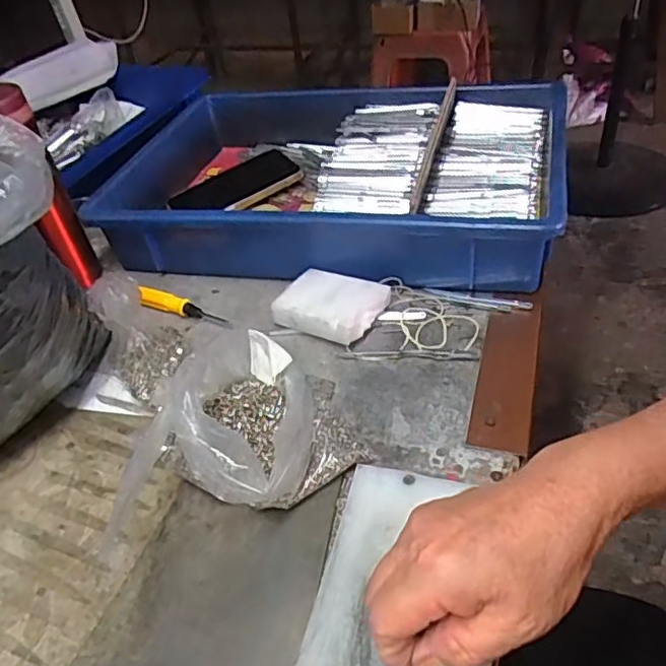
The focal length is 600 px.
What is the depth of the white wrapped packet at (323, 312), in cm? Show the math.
Edge pixels: (280, 293), (376, 318)
Physical size ≈ 8.3 cm
Size in the image = √((376 − 280)² + (318 − 293)²) = 99 px
Distance = focal length × physical size / size in the image = 600 × 8.3 / 99 = 50.3 cm
